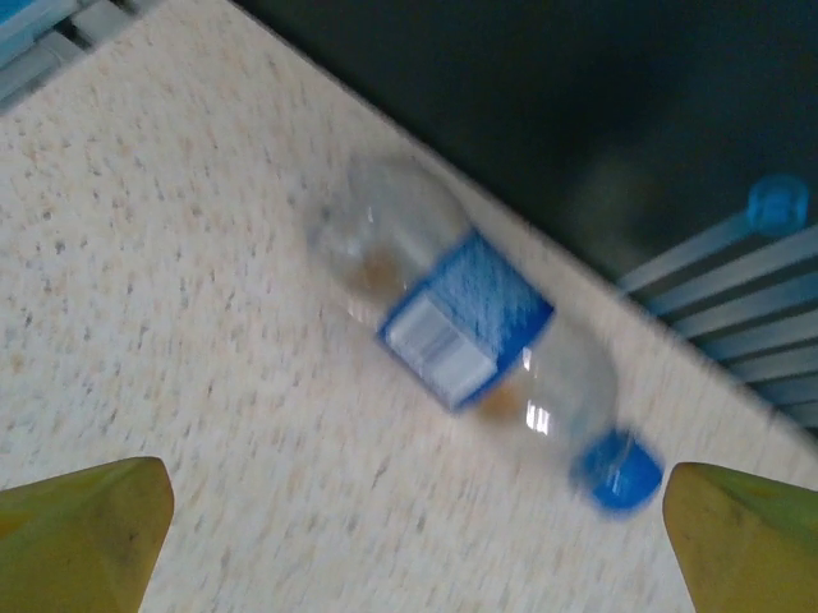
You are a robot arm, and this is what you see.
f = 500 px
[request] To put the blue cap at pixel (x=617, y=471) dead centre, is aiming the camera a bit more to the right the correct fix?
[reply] yes
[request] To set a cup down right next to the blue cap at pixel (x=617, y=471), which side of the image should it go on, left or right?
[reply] right
